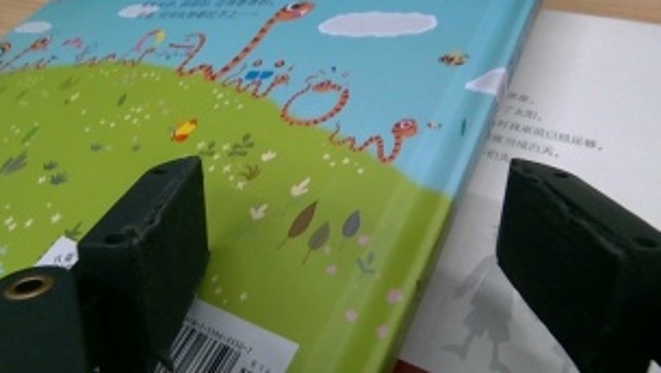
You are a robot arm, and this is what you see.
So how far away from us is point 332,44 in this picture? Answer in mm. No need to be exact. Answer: 148 mm
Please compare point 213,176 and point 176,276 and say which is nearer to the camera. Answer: point 176,276
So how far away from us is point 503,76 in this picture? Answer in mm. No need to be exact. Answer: 114 mm
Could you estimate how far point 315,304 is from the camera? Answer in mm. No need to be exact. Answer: 91 mm
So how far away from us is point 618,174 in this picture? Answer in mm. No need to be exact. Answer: 129 mm
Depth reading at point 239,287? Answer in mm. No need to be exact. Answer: 85 mm
